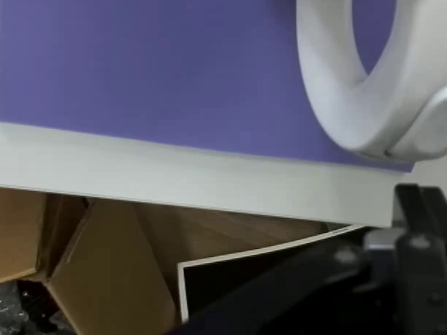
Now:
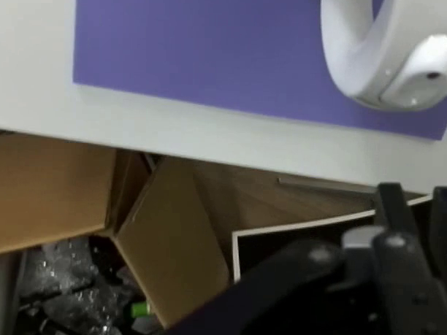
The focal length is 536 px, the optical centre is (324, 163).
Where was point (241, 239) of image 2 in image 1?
[187, 271]
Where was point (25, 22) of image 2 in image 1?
out of view
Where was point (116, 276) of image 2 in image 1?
[49, 322]
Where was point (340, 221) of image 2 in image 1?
[293, 246]
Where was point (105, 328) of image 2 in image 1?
out of view
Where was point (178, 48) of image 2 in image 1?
[122, 80]
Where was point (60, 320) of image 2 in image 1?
out of view
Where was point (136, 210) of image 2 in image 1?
[71, 249]
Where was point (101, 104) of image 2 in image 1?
[30, 145]
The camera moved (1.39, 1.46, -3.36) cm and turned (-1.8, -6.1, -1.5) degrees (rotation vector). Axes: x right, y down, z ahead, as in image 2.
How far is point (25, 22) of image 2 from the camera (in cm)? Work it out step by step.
Match in image 1: out of view, so can't triangulate
Depth ≈ 31.0 cm
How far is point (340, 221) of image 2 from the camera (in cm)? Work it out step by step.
Match in image 1: (293, 246)
Lens distortion: small
Corrected for the turn = (293, 246) rotated by (1.8, 6.1, 1.5) degrees = (348, 229)
Disparity in x = 348 - 340 = 8 px, too small to triangulate
Depth ≈ 124.1 cm
